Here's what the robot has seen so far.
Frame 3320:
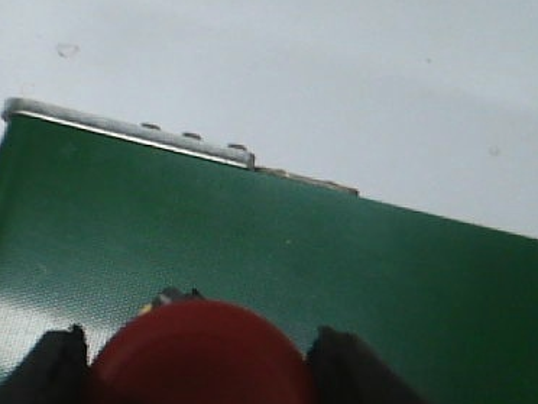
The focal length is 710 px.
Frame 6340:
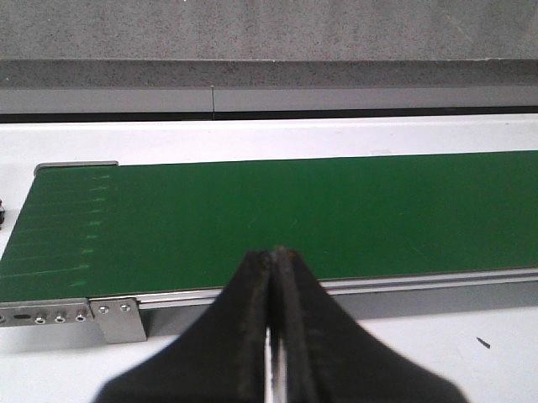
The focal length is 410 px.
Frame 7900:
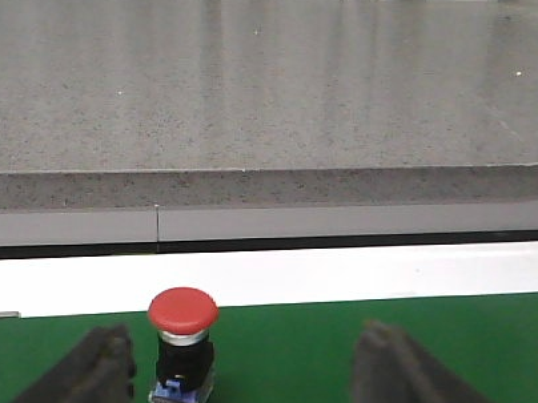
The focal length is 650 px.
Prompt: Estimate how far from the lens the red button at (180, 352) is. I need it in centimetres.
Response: 36.2 centimetres.

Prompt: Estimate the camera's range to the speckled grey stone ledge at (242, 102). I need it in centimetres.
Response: 74.0 centimetres.

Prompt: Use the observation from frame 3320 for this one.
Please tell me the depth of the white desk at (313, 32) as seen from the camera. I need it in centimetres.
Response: 32.4 centimetres.

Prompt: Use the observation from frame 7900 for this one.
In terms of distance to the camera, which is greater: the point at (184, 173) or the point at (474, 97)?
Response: The point at (474, 97).

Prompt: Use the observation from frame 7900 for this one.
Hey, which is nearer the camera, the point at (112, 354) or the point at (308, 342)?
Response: The point at (112, 354).

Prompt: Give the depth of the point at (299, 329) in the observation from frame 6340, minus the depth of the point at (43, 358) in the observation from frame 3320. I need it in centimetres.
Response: -2.6 centimetres.

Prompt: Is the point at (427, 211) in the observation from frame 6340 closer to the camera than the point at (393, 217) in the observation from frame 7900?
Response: Yep.

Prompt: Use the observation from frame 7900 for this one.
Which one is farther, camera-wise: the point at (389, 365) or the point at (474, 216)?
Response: The point at (474, 216).

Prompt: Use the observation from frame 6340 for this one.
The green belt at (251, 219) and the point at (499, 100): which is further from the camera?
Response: The point at (499, 100).

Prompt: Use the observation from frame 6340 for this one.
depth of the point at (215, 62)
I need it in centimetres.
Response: 53.0 centimetres.

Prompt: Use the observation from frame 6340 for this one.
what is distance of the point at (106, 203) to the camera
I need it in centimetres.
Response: 38.1 centimetres.

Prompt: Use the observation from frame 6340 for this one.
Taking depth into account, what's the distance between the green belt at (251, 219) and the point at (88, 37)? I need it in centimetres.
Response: 36.0 centimetres.

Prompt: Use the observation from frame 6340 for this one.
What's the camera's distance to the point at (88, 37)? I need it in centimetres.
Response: 54.7 centimetres.

